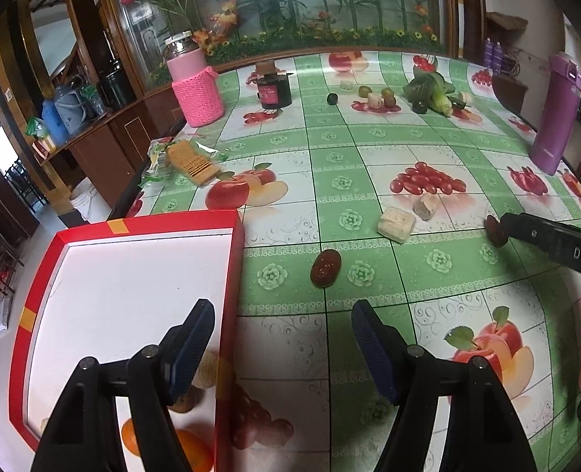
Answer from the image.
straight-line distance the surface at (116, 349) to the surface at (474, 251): 30.6 centimeters
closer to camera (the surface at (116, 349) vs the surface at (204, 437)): the surface at (204, 437)
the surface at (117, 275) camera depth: 18.5 centimeters
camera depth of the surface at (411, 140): 27.1 centimeters
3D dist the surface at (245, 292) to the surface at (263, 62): 36.1 centimeters
